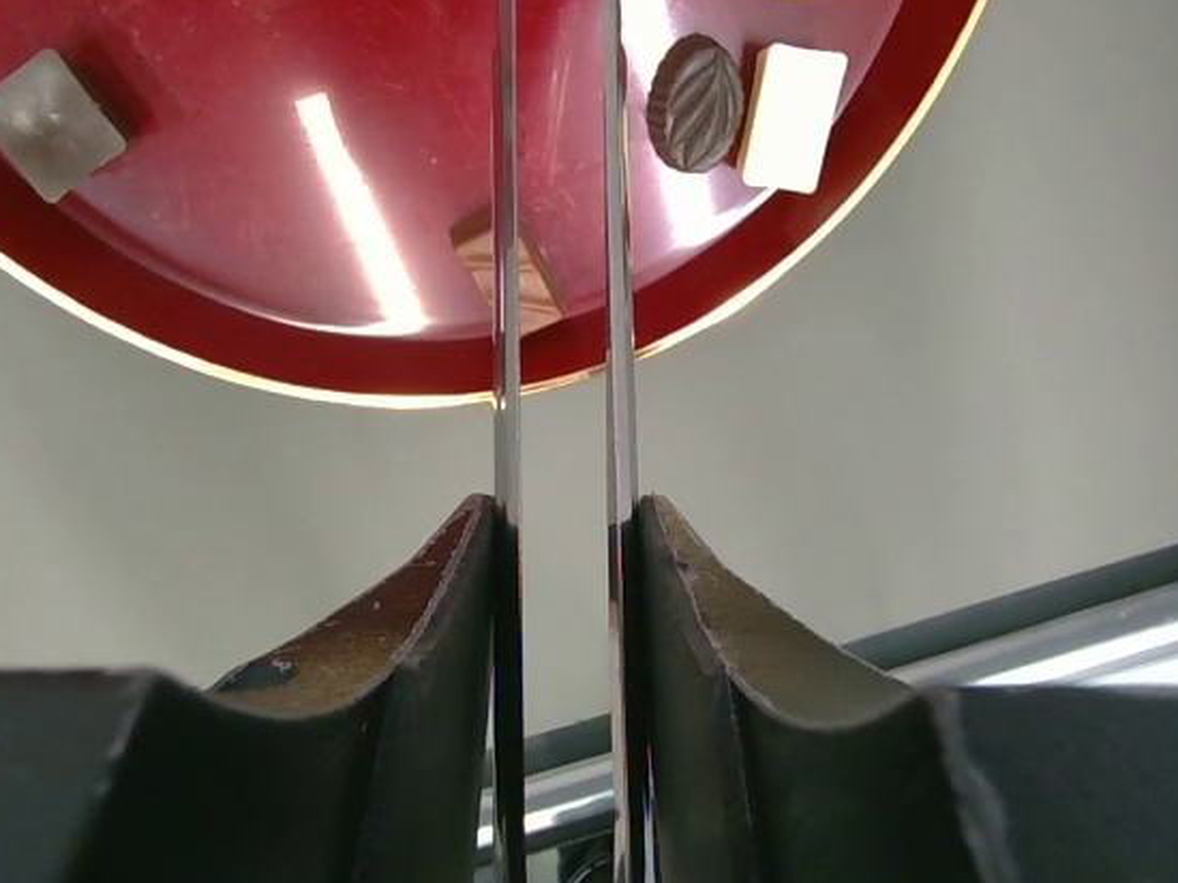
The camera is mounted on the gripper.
Is the chocolate more than 0.04 m wide, edge to edge?
Answer:
no
What's the range from the camera to the round red plate?
Answer:
0.24 m
